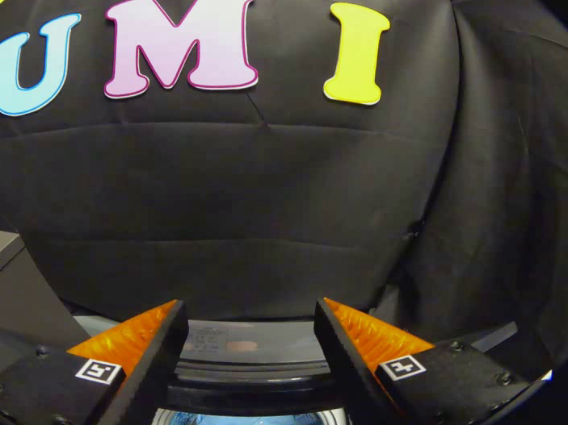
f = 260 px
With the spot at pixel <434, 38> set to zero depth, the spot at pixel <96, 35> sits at -11.3 centimetres.
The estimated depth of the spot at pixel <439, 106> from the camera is 50.6 centimetres.
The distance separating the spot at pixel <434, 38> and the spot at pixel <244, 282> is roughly 85.6 centimetres.
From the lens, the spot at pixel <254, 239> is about 59.7 centimetres away.
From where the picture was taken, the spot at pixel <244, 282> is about 65.7 centimetres away.
